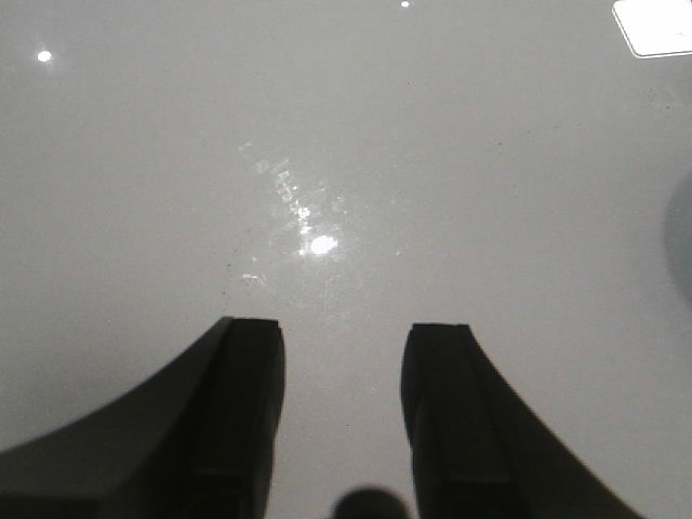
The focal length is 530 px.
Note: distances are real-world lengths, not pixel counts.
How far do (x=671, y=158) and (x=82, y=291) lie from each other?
42.5 centimetres

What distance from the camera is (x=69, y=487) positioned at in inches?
2.30

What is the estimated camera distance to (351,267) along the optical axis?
14.07 inches

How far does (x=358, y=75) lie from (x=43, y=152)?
26.3 centimetres

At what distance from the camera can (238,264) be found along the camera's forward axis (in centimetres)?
36.5

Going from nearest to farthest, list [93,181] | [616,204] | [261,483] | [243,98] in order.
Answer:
1. [261,483]
2. [616,204]
3. [93,181]
4. [243,98]

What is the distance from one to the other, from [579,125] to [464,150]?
9.0cm

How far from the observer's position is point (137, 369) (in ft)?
1.09

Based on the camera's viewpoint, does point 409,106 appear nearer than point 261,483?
No

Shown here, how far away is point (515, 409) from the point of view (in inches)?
3.44

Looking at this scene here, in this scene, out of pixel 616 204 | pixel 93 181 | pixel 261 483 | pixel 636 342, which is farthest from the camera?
pixel 93 181

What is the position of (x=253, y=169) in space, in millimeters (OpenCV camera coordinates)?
(-72, -51, 407)

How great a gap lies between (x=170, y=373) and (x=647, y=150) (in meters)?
0.40

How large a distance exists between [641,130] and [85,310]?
0.42 m

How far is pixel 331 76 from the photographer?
0.45 meters

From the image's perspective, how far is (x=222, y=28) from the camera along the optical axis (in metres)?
0.49

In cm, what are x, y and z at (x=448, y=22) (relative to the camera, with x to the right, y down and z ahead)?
(9.0, -19.1, 47.7)

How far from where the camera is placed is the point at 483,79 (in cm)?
43.8

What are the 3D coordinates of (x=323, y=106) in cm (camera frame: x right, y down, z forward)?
(-1.9, -10.6, 43.5)

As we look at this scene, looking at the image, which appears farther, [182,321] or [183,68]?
[183,68]

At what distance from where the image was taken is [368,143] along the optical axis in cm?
41.2

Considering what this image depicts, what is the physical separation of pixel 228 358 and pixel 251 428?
20mm

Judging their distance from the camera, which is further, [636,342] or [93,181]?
[93,181]
